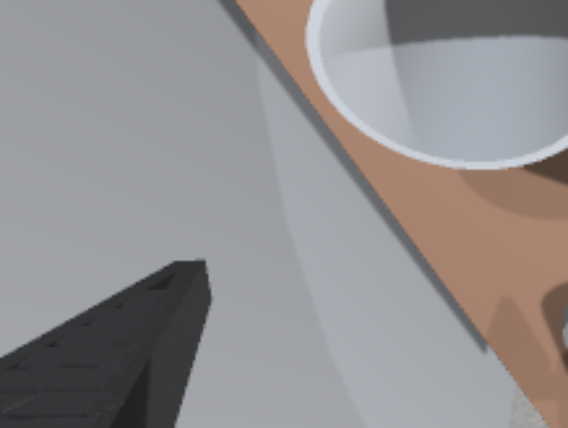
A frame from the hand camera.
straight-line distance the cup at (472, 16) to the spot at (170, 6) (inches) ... 15.0
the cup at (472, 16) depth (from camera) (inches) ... 9.2
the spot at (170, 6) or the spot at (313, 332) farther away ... spot at (313, 332)
